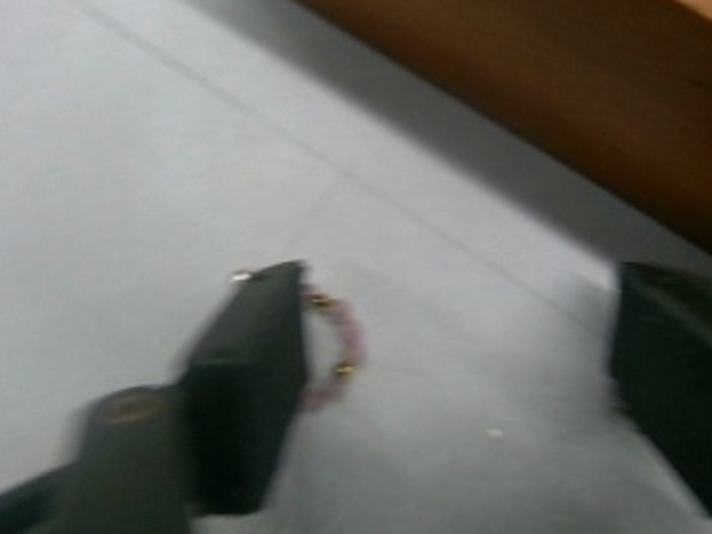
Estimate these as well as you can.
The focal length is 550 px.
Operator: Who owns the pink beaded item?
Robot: Can't tell from the photo
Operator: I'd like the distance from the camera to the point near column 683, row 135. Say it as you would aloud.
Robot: eight centimetres
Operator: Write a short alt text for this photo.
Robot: A dark gripper hovers over a pink and gold beaded loop on a pale surface near a brown edge.
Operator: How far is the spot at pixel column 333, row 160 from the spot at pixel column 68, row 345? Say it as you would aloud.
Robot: six centimetres
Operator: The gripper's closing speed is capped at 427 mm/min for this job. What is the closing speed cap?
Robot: The closing speed is capped at 427 mm/min.
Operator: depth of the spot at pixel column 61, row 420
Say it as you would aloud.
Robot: eleven centimetres
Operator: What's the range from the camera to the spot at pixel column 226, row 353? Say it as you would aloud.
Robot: six centimetres
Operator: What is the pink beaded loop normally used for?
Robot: Worn as jewelry
